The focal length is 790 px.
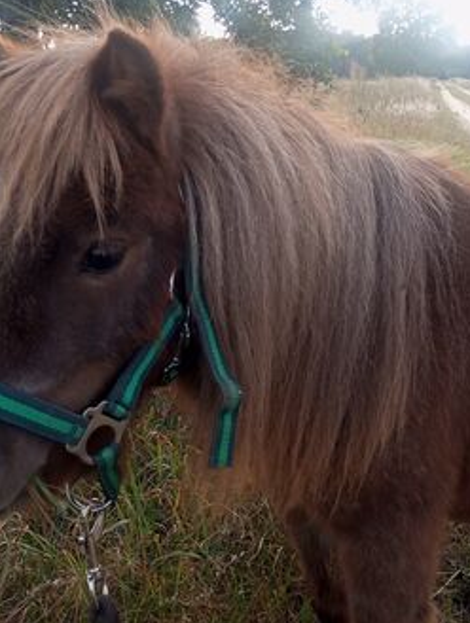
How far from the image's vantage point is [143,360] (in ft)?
5.14

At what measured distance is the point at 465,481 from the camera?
2.03 m

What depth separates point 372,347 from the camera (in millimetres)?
1848

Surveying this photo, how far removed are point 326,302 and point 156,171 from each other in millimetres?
504

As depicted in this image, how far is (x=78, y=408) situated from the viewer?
59.3 inches

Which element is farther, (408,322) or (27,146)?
(408,322)

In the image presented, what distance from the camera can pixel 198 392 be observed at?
180cm

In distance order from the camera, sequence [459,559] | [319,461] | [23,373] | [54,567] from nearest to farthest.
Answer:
[23,373], [319,461], [54,567], [459,559]

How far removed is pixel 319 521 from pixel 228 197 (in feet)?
2.78

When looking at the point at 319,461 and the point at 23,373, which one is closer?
the point at 23,373

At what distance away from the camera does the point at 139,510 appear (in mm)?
2486

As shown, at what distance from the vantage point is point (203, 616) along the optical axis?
7.37 feet

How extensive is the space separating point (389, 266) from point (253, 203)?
1.29ft

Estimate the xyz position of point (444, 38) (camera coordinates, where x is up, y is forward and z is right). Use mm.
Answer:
(3637, 11144, 2812)

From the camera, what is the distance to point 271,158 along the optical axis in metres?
1.75

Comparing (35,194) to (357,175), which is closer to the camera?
(35,194)

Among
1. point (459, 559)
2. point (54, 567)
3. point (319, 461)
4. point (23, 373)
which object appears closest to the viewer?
point (23, 373)

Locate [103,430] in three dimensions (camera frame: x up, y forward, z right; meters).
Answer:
(-0.24, 1.55, -0.26)

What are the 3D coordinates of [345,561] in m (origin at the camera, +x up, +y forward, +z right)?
(-0.61, 1.89, 0.27)

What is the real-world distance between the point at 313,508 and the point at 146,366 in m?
0.64

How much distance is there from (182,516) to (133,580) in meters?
0.34

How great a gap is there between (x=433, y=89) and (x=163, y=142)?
25.6 m

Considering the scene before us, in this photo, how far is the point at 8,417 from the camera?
1.43m
